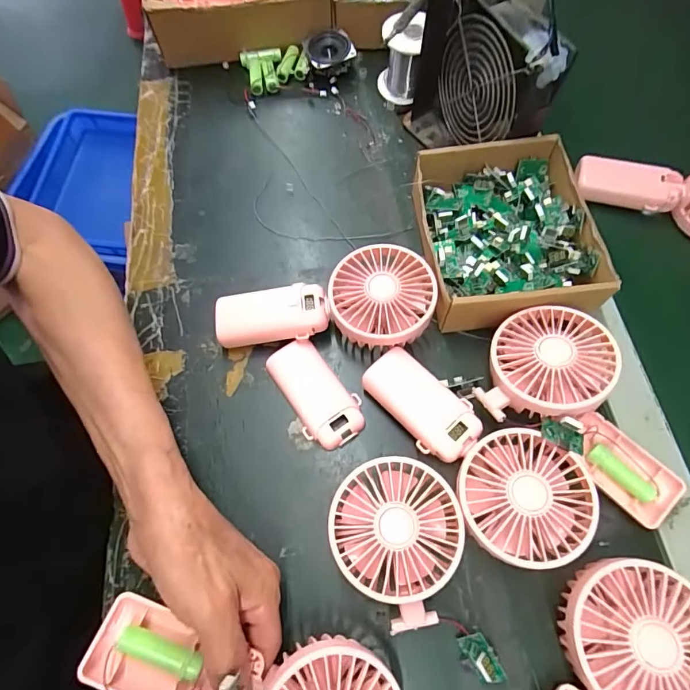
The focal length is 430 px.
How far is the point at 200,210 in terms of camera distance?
44.4cm

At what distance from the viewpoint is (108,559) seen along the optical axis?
0.320 m

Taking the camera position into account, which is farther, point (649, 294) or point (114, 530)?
point (649, 294)

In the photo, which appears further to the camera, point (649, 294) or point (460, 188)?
point (649, 294)

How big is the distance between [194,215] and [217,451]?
0.791 feet

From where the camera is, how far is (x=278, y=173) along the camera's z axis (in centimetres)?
45.9

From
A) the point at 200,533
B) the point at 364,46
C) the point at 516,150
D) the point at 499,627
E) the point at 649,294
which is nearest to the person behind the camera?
the point at 200,533

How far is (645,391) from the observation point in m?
0.356

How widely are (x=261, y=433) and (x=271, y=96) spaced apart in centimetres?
39.3

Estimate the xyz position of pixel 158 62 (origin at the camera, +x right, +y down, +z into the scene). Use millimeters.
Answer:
(-228, -347, 533)

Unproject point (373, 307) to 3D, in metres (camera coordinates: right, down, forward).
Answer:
(0.023, -0.030, 0.352)

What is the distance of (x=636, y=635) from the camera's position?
0.257 metres

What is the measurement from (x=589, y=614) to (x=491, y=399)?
145 millimetres

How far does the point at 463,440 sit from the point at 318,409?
11.4cm

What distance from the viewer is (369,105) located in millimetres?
501

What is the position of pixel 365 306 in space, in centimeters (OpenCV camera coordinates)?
(1.7, -3.1, 35.2)

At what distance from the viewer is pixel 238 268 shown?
0.416 metres

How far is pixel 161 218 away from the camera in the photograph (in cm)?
44.3

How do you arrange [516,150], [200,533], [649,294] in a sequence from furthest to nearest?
[649,294] > [516,150] > [200,533]

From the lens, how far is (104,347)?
0.946 feet

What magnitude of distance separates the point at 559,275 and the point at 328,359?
0.212 metres

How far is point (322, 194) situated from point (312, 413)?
23.2cm
